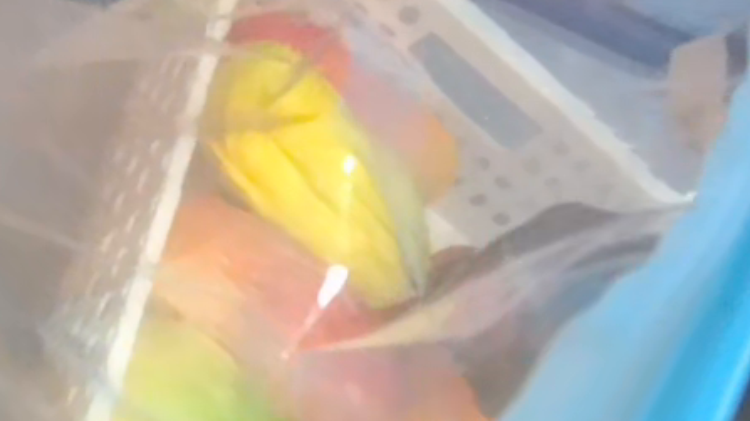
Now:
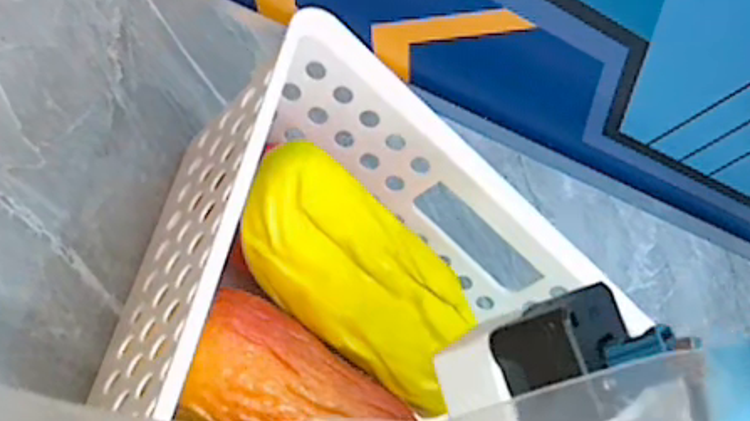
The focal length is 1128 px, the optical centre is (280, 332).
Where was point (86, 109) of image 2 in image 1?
out of view
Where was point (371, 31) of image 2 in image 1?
out of view
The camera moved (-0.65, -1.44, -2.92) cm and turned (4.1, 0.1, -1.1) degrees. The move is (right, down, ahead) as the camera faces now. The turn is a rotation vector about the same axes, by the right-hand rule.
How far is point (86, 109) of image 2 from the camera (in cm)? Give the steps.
Match in image 1: out of view, so can't triangulate
Depth by eye: about 45.5 cm
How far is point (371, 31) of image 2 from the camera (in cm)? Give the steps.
Match in image 1: out of view, so can't triangulate
Depth by eye: about 60.7 cm
